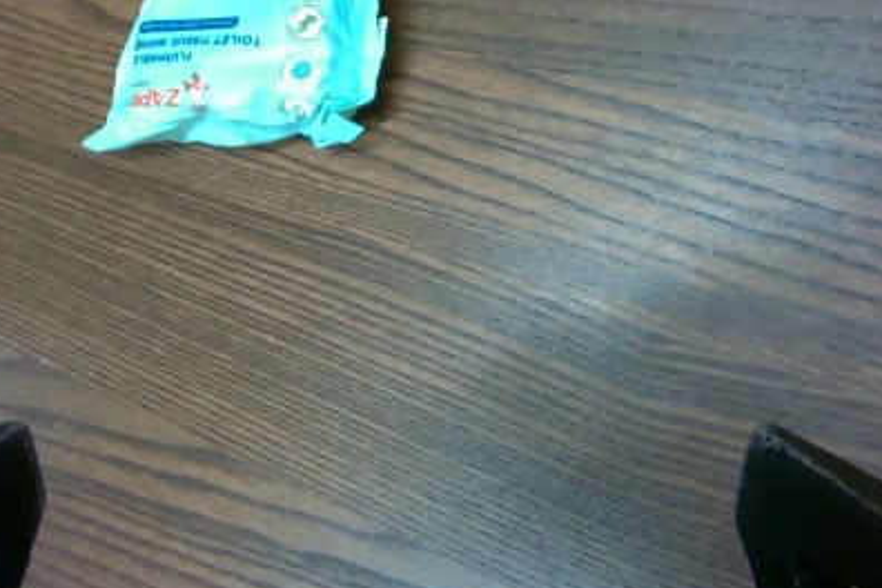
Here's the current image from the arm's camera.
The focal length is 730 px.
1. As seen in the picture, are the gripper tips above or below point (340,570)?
above
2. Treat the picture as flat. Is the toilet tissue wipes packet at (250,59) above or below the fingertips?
above
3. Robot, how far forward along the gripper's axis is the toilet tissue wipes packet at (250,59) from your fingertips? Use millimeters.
178 millimeters
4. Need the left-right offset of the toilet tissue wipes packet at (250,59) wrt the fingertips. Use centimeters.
left: 4.8 centimeters
